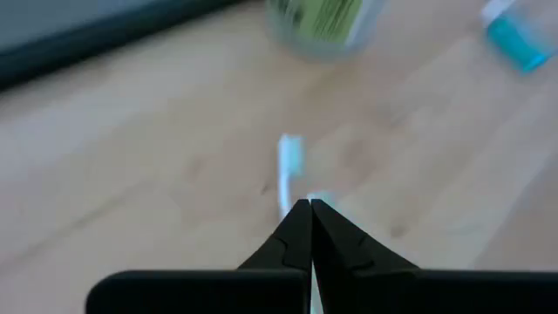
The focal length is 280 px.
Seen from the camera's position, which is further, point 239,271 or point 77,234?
point 77,234

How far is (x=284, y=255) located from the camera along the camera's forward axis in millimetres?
63

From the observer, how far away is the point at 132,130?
20.1 centimetres

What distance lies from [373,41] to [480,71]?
0.116 meters

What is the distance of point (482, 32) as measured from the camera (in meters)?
0.315

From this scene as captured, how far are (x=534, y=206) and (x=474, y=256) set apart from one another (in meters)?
0.077

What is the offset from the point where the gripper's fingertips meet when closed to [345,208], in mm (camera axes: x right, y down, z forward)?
(35, 15, 89)

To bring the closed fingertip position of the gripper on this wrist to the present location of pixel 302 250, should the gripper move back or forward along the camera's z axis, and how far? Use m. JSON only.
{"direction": "back", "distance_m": 0.043}

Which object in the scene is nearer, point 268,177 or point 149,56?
point 268,177

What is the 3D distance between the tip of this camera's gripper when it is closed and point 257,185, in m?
0.091

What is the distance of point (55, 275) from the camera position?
0.510 feet

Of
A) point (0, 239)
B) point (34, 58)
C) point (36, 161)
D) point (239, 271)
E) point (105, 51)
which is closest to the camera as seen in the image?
point (239, 271)

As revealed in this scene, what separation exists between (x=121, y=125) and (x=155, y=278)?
19.7 centimetres

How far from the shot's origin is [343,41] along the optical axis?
25.1cm

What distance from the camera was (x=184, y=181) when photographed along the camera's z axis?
190mm

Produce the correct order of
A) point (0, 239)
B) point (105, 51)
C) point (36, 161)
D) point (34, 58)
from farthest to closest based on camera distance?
point (105, 51) > point (34, 58) > point (36, 161) > point (0, 239)

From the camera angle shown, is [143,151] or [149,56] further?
[149,56]

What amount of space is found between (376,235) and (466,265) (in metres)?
0.067

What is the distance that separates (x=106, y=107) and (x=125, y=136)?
29 millimetres

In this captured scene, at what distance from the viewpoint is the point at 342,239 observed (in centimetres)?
7.2

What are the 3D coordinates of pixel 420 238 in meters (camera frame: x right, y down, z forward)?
(0.098, 0.055, 0.197)

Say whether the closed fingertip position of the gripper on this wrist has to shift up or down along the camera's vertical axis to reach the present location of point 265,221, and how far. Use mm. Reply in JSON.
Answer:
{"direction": "down", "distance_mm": 22}

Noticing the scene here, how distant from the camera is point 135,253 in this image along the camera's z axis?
0.545 feet

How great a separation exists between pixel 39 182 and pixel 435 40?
0.366 meters

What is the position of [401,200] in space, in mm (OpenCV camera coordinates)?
(89, 30, 208)

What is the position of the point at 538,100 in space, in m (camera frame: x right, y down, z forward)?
(0.257, -0.059, 0.279)

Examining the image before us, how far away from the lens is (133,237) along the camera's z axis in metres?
0.170
